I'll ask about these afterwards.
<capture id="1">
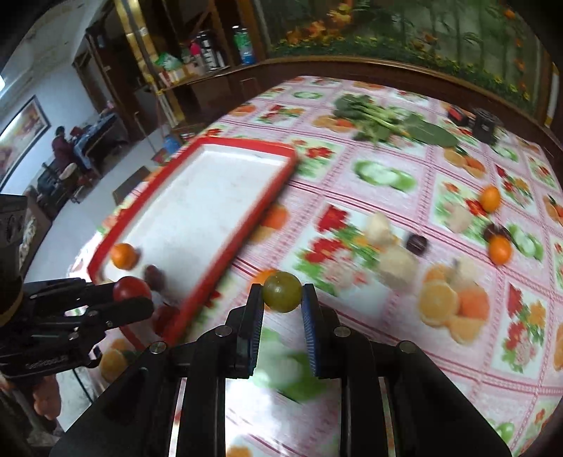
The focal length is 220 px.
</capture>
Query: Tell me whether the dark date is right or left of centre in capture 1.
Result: right
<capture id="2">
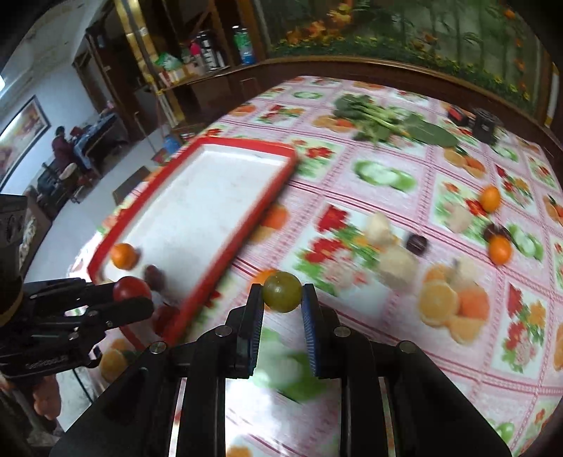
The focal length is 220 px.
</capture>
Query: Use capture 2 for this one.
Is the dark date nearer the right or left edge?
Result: right
